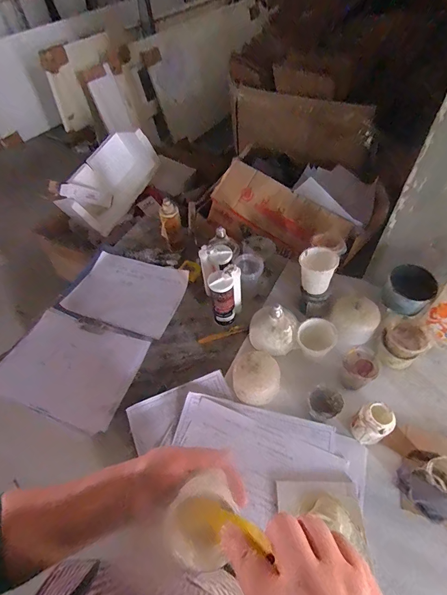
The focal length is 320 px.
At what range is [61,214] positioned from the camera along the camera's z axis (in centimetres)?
135.5

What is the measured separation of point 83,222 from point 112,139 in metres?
0.369

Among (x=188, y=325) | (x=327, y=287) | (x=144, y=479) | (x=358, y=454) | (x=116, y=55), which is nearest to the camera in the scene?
(x=144, y=479)

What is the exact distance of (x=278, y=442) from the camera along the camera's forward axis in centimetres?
59.0

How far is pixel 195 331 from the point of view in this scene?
29.99 inches

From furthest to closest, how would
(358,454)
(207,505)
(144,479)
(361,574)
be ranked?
(358,454)
(144,479)
(207,505)
(361,574)

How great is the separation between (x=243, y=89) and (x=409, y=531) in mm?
1459

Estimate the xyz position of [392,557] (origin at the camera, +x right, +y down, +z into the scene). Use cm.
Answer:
(25.9, 40.0, 48.3)

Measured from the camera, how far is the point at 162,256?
0.892 metres

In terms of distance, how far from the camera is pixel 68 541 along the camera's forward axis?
31.9cm

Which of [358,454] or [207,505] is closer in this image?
[207,505]

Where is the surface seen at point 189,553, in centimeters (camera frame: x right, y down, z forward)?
(-3.1, 23.3, 28.6)

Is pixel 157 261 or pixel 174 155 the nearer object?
pixel 157 261

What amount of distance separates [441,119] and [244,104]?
95.7 cm

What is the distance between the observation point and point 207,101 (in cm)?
202.1

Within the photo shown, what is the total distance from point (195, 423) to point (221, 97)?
2.077 metres

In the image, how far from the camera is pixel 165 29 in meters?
1.843

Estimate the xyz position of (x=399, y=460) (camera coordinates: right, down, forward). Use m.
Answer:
(0.315, 0.292, 0.565)

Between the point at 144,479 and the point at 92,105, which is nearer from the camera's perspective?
the point at 144,479

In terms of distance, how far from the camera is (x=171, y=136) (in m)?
2.269

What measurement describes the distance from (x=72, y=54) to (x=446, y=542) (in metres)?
2.350

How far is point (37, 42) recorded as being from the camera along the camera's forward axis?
1704 mm

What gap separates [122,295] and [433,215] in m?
0.753
